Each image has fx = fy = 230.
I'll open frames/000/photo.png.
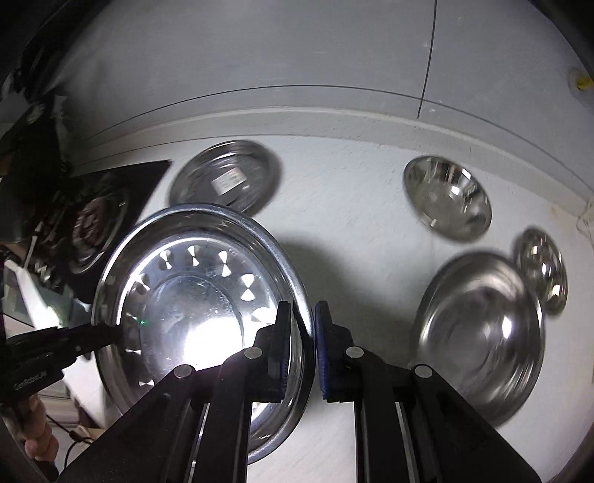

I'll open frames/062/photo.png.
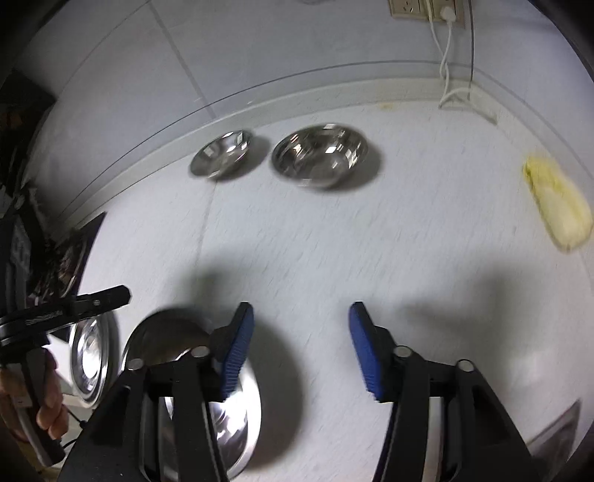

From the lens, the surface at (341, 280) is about 21.4cm away.
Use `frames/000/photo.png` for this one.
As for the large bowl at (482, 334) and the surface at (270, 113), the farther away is the surface at (270, 113).
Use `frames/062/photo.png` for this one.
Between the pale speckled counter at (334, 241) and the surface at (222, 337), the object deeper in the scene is the pale speckled counter at (334, 241).
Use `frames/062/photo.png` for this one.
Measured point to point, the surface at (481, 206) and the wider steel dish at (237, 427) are 35.4cm apart.
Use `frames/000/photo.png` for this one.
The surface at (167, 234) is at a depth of 14.9cm.
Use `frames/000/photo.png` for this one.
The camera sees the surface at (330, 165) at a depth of 28.2cm.
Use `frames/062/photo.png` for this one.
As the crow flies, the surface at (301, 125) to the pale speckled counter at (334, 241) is 26.0cm.
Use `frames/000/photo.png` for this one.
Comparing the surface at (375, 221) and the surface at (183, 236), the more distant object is the surface at (375, 221).
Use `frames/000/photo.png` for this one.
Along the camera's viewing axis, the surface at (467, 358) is 16.2cm out.
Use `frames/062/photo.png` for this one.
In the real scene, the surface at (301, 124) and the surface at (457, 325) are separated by 39.3cm, point to point.
